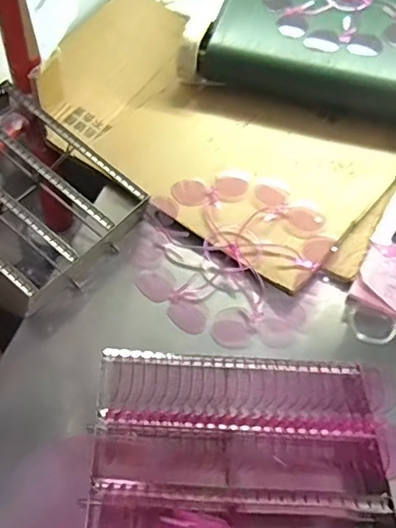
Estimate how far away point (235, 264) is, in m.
0.773
